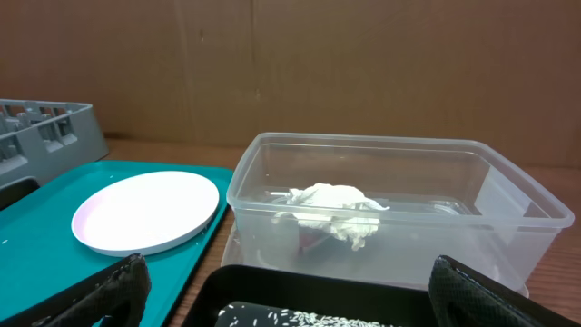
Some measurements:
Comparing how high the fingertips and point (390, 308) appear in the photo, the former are higher.
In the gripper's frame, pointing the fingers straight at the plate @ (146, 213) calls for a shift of 200 millimeters to the left and 166 millimeters down.
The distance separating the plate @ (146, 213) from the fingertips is 376 millimeters.
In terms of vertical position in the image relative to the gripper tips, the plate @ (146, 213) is further up.
